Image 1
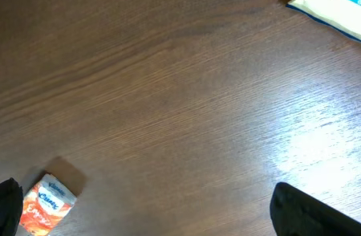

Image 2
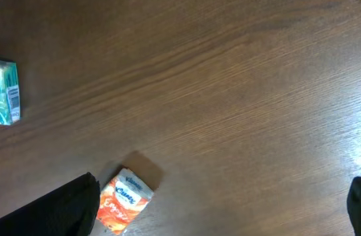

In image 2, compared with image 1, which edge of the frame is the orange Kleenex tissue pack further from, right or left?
left
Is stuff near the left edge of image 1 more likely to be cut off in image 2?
no
